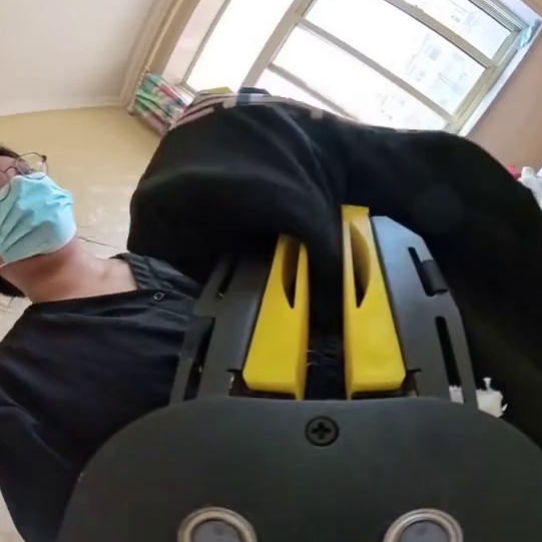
the spot at (x=522, y=77) depth from viewpoint (cm): 79
estimated 3D distance, the spot at (x=357, y=105) to the spot at (x=345, y=36) (cm): 47
camera range to the spot at (x=368, y=85) (cm): 137
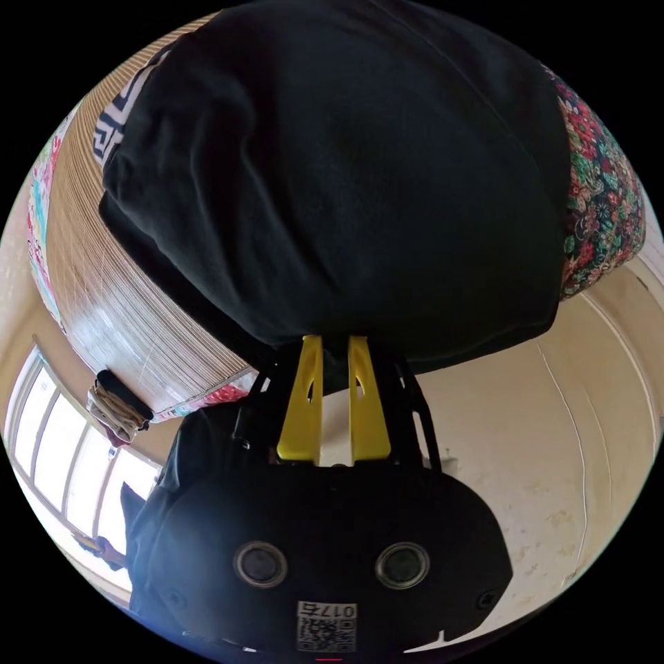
the spot at (x=411, y=330) depth from viewpoint (cm): 11
estimated 3D distance, the spot at (x=343, y=196) to the spot at (x=255, y=290) (cm): 7
camera range to the spot at (x=258, y=315) (cm): 11
